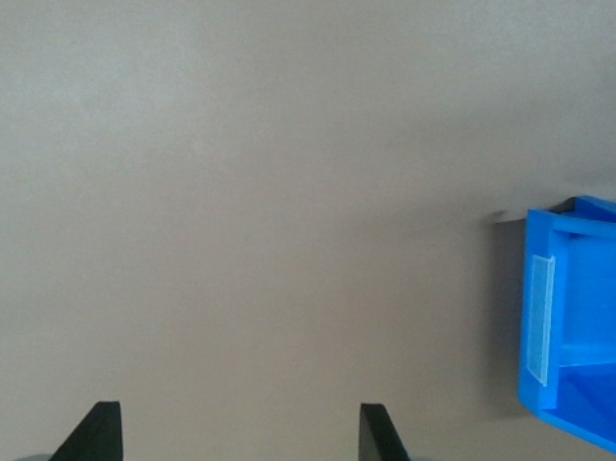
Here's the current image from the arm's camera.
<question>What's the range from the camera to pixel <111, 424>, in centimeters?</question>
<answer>I'd say 14.0 cm.</answer>
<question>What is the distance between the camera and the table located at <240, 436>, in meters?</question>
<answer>That's 0.655 m.</answer>
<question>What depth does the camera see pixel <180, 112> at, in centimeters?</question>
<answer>Pixel <180, 112> sits about 55.5 cm away.</answer>
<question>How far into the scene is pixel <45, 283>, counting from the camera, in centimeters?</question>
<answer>Roughly 59.6 cm from the viewpoint.</answer>
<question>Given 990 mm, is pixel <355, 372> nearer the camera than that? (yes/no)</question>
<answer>Yes.</answer>
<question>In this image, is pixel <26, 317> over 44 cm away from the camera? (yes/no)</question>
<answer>Yes.</answer>
